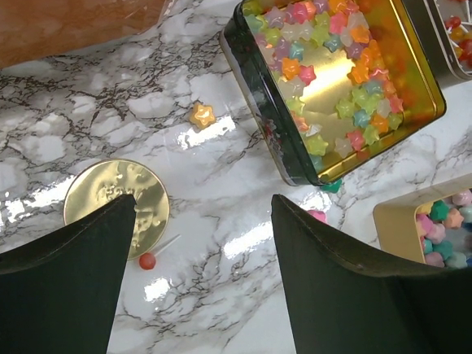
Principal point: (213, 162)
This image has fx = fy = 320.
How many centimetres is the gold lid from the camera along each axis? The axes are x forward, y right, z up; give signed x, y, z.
[25.2, -9.3, -2.2]
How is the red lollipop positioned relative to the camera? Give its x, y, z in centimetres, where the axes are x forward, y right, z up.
[25.9, -5.5, -8.0]
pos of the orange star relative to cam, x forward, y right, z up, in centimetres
[27.9, -1.1, 4.3]
